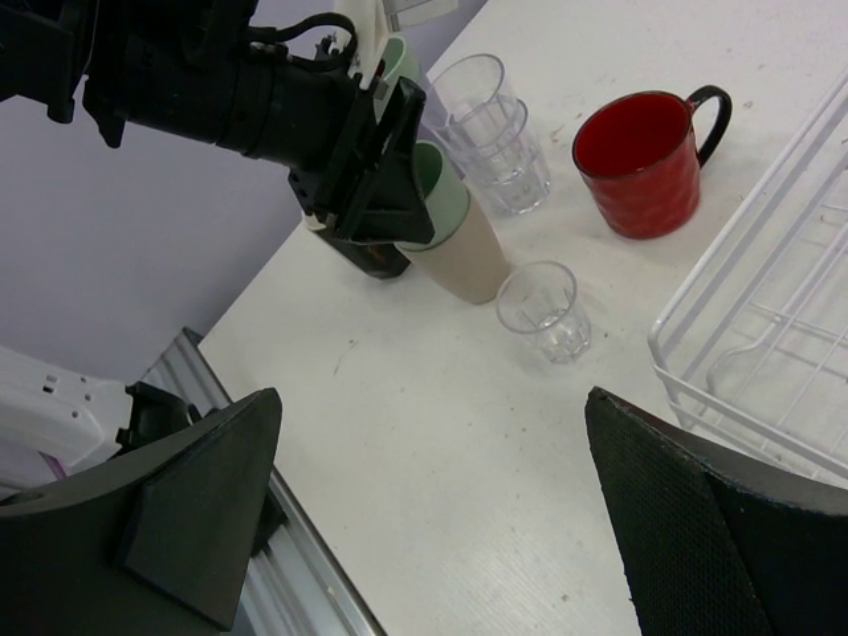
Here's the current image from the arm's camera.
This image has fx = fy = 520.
<question>Where should a robot be, right or left of the red mug, to push it away from the side edge of the picture it's nearest?</question>
<answer>Right.</answer>
<question>Would rotating the camera to the left push the red mug further from the centre of view?</question>
<answer>Yes.</answer>
